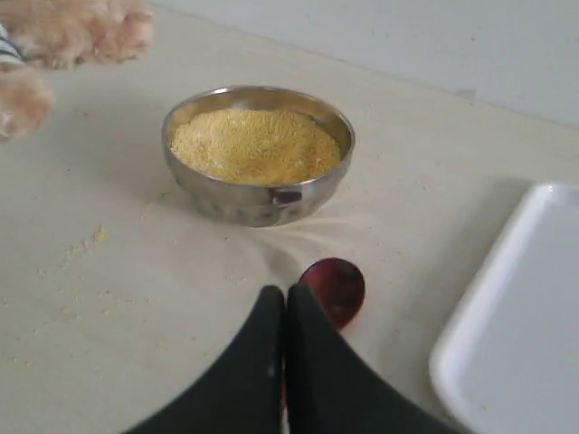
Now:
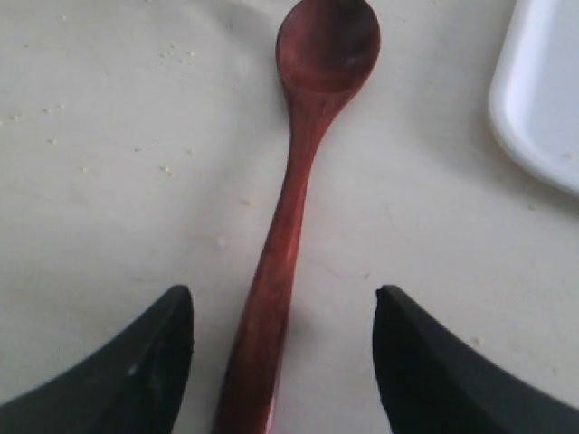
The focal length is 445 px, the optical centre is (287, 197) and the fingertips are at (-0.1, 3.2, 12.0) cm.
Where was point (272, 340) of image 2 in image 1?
out of view
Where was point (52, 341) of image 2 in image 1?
out of view
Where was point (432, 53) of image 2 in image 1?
[403, 310]
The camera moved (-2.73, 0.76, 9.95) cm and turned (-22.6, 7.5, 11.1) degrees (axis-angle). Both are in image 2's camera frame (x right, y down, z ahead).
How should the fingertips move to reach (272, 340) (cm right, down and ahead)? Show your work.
Match in image 1: out of view, so can't triangulate
Estimated depth ≈ 13.4 cm
Right of the camera = (x − centre x) × depth / focal length = (272 − 287) × 13.4 / 445 = -0.5 cm
Down from the camera = (y − centre y) × depth / focal length = (340 − 197) × 13.4 / 445 = 4.3 cm
From the fingertips = (right, down, depth) − fingertips = (-0.5, 4.3, 13.4) − (-0.1, 3.2, 12.0) = (-0.4, 1.1, 1.4) cm
Would closing now pinch that exact spot? maybe
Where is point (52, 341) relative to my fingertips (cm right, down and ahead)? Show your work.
Match in image 1: out of view, so can't triangulate
Estimated depth ≈ 13.3 cm
Right of the camera ≈ -6.9 cm
Down from the camera ≈ 4.2 cm
From the fingertips = (right, down, depth) − fingertips = (-6.9, 4.2, 13.3) − (-0.1, 3.2, 12.0) = (-6.8, 1.0, 1.3) cm
Would closing now pinch that exact spot? no
